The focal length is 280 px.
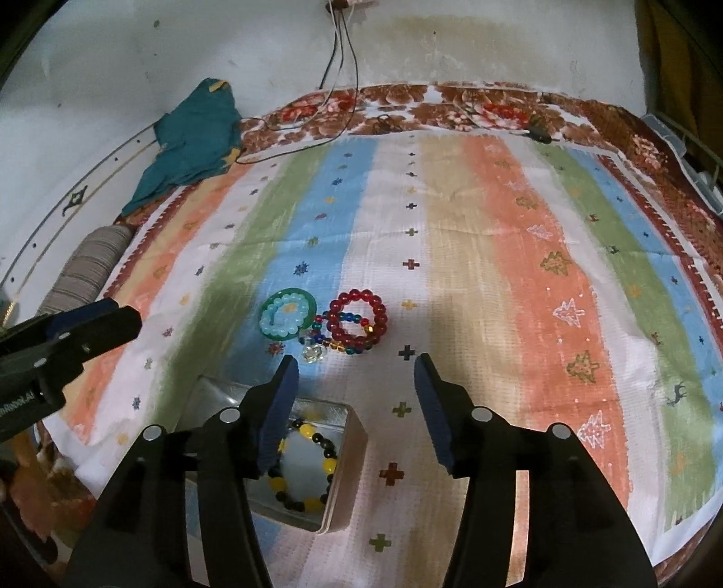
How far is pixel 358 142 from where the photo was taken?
2.003 ft

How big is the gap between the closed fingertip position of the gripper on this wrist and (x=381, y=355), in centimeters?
13.6

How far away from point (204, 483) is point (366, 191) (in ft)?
1.525

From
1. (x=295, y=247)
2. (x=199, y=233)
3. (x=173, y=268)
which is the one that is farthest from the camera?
(x=199, y=233)

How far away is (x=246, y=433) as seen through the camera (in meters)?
0.070

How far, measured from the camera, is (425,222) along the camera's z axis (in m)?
0.368

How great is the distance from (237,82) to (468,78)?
33.85 inches

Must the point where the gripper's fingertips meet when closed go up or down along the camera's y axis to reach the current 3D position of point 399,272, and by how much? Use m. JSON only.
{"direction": "up", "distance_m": 0.063}

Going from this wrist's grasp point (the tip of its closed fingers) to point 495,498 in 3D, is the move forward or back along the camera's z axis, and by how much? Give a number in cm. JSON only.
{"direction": "back", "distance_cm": 8.5}

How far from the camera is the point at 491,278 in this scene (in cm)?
29.2

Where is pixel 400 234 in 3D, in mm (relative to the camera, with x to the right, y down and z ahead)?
(52, -81, 361)

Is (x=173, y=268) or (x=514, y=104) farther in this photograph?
(x=514, y=104)

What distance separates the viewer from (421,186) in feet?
1.427

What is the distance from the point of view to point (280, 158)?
0.635 metres

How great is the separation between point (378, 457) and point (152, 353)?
13.01 inches

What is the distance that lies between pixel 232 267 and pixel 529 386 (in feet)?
1.350

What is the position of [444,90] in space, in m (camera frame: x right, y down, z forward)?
(0.263, -0.645, 0.668)

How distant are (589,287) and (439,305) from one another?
202 millimetres

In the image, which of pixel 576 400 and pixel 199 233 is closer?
pixel 576 400

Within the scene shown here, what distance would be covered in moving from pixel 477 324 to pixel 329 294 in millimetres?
169

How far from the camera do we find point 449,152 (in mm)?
512

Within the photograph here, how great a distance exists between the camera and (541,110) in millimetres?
562

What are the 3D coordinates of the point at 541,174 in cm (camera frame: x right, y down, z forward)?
(35.1, -23.5, 41.9)

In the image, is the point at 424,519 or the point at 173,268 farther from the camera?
the point at 173,268

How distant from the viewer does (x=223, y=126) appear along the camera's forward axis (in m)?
0.771

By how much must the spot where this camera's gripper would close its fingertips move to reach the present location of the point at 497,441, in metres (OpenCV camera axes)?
(0.037, 0.004, -0.066)

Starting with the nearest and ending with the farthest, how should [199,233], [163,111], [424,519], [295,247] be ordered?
[424,519] → [295,247] → [199,233] → [163,111]
